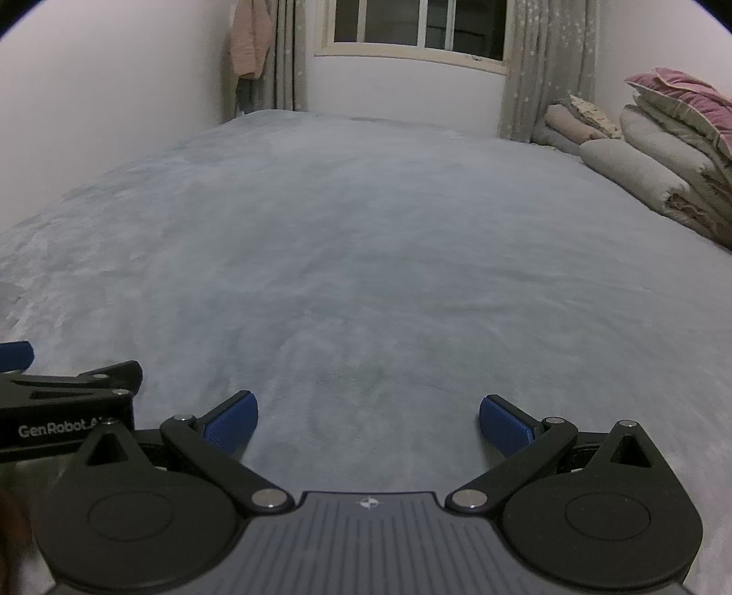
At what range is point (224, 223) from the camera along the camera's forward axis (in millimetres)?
300

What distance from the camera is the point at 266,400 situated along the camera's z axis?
14.5 cm

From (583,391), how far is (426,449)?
0.10 m

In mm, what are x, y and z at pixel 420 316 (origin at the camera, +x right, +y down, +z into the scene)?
(31, 0, 200)

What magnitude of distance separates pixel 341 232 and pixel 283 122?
0.98m

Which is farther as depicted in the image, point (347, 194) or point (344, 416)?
point (347, 194)

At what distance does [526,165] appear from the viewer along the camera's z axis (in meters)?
0.71

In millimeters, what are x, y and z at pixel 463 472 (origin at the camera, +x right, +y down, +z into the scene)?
(38, 62, 122)

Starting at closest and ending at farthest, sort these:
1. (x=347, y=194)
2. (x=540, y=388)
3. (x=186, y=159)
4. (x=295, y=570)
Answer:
(x=295, y=570)
(x=540, y=388)
(x=347, y=194)
(x=186, y=159)

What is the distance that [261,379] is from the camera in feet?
0.51

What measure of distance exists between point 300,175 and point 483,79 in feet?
7.63

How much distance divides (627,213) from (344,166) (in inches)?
22.06

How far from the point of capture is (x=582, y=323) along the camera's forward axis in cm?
20.7

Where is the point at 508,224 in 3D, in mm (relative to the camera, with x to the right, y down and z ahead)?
(156, -102, 348)

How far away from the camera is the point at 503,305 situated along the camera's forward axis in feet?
0.71

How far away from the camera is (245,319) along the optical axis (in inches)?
7.43

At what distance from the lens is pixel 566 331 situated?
0.652 feet

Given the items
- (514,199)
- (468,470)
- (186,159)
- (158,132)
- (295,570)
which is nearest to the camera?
(295,570)

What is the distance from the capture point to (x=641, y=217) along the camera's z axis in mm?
528

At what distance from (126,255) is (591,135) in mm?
2120

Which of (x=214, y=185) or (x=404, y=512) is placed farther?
(x=214, y=185)

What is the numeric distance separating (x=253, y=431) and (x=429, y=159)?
604mm

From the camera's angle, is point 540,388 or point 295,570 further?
point 540,388
